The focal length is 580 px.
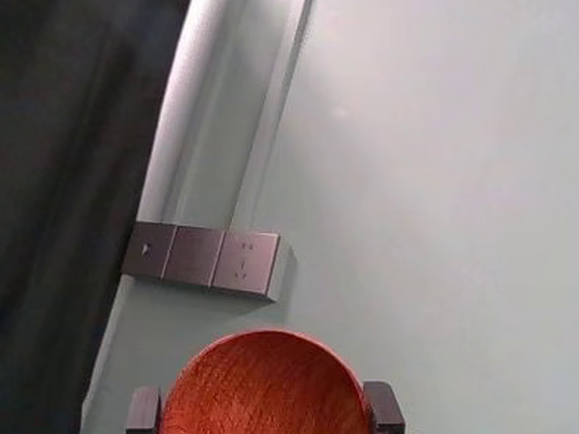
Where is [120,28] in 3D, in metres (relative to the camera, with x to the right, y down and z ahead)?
(-0.287, -0.321, 0.951)

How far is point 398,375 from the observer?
0.701m

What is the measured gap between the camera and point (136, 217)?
948mm

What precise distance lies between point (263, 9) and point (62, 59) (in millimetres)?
366

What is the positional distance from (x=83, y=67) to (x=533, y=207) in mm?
668

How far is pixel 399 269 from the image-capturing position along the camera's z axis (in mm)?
749

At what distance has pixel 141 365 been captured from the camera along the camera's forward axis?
86.5 centimetres

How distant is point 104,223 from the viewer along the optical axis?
35.23 inches

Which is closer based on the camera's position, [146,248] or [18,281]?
[18,281]

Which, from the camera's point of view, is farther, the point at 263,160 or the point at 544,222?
the point at 263,160

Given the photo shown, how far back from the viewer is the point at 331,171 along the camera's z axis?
84.4cm

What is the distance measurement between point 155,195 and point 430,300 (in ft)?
1.609

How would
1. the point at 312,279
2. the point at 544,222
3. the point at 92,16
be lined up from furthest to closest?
the point at 92,16 > the point at 312,279 > the point at 544,222

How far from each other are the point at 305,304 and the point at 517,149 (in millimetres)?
327

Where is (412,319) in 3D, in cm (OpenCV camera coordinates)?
(14.5, 12.2, 71.9)

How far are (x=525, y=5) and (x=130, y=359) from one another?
0.753 metres

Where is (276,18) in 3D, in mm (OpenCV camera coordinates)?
(-22, -343, 993)

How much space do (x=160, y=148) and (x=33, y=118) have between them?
9.68 inches

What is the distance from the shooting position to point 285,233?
840 mm

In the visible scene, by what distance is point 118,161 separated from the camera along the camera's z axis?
0.923 meters

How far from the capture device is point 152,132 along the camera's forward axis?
984 millimetres

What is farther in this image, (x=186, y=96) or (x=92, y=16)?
(x=186, y=96)

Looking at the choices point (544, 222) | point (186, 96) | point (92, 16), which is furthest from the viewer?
point (186, 96)
